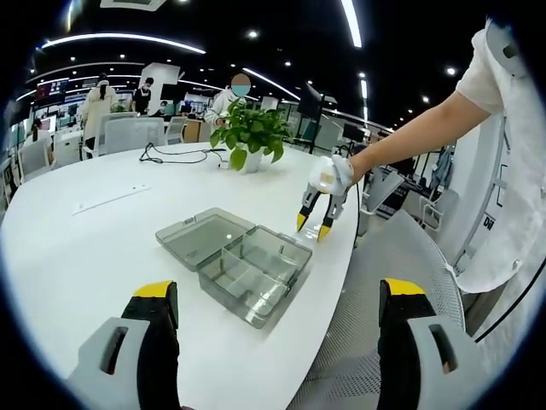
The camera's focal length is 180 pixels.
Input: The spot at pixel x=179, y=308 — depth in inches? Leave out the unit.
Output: 7.3
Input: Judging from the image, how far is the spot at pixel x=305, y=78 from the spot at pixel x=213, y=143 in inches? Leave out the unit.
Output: 194.2
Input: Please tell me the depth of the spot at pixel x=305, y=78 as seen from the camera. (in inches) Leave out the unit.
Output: 163.0
